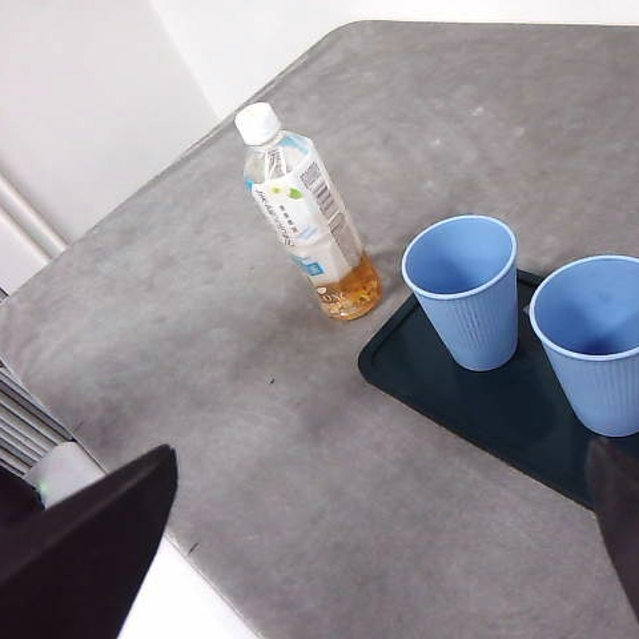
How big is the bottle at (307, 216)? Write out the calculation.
True size ≈ 21.1 cm
Edge pixels: (247, 106), (360, 314)
Size in the image = √((360 − 247)² + (314 − 106)²) = 237 px
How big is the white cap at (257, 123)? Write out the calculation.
True size ≈ 3.0 cm
Edge pixels: (247, 105), (267, 140)
Size in the image = √((267 − 247)² + (140 − 105)²) = 40 px
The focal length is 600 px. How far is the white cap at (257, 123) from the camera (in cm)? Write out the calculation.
Depth = focal length × true size ÷ size in the image = 600 × 3.0 ÷ 40 = 45.0 cm
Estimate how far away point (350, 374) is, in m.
0.534
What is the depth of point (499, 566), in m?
0.391
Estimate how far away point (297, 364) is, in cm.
56.4
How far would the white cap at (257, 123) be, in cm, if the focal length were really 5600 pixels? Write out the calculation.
Depth = focal length × true size ÷ size in the image = 5600 × 3.0 ÷ 40 = 420.0 cm
